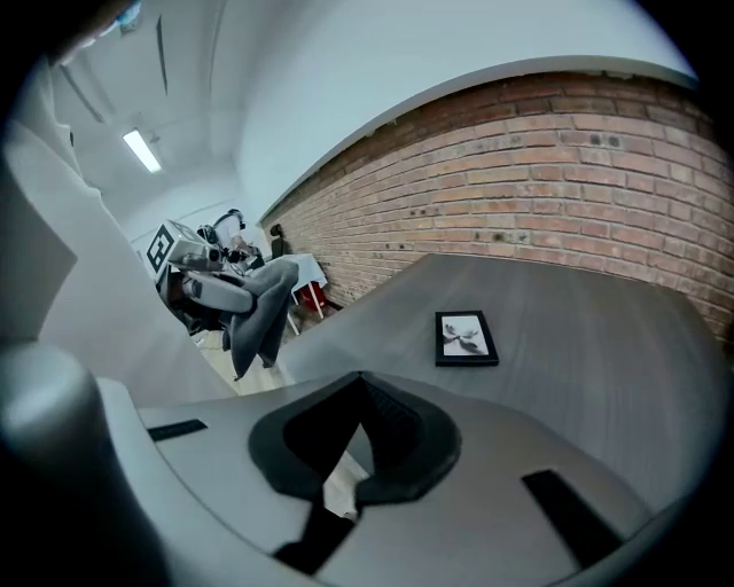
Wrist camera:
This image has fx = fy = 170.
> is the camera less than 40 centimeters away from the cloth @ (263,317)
yes
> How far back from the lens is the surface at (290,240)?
~229 centimeters
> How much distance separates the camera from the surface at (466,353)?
~28 centimeters
